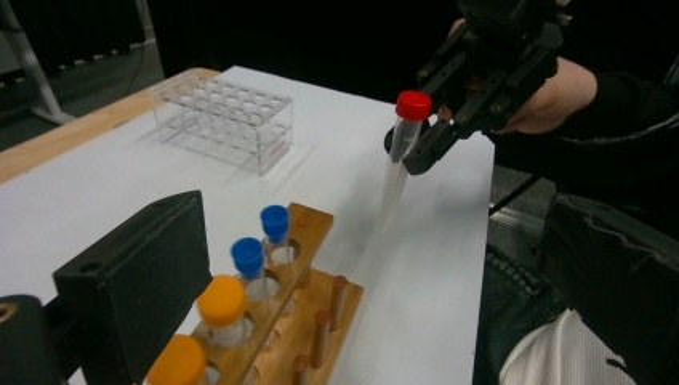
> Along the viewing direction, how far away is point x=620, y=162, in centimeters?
Estimated at 33.8 cm.
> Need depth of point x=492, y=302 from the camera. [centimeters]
Approximately 35.3 cm.
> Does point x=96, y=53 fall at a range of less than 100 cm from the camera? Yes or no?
no
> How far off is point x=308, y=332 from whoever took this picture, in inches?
10.2 in or so.
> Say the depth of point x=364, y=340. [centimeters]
Somewhere near 27.4 cm.
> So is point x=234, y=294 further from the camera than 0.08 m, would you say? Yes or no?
yes
